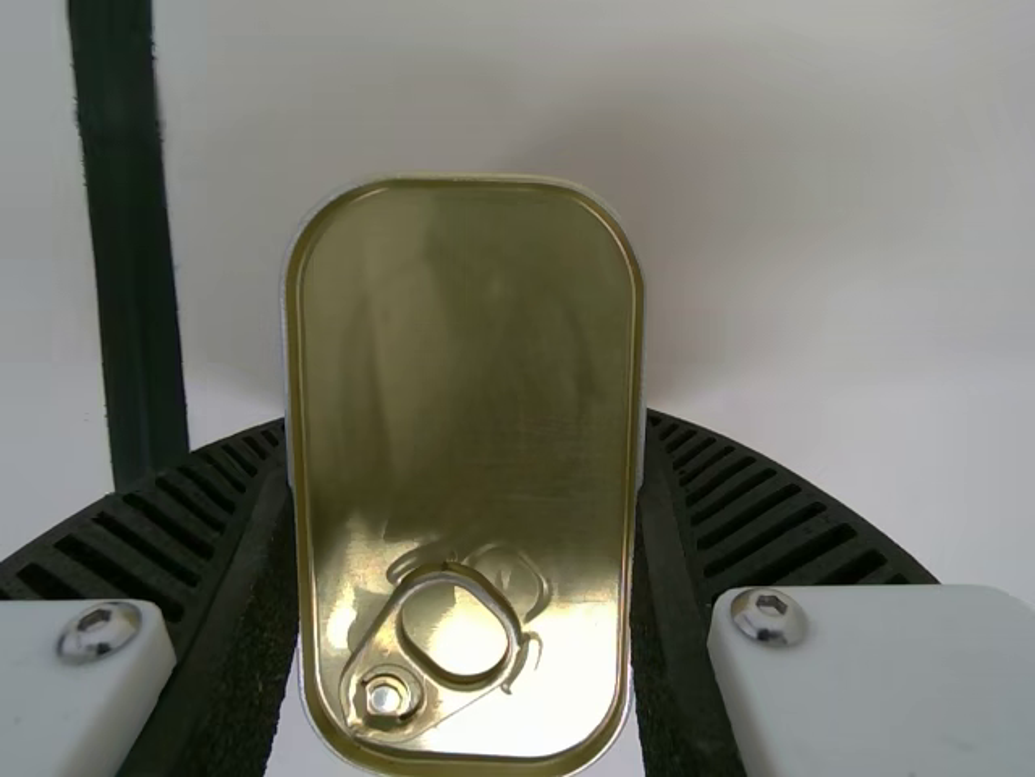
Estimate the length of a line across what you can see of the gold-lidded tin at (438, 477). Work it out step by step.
Real size ≈ 5.2 cm
Endpoints: (290, 477), (641, 477)
Size in the image = 641 - 290 = 351 px
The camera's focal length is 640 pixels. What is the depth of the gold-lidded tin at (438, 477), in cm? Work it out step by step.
Depth = focal length × real size / size in the image = 640 × 5.2 / 351 = 9.5 cm
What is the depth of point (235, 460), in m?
0.101
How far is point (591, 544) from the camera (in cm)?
9.5
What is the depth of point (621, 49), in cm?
13.9
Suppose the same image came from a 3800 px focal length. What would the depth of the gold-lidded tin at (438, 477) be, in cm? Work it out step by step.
Depth = focal length × real size / size in the image = 3800 × 5.2 / 351 = 56.3 cm
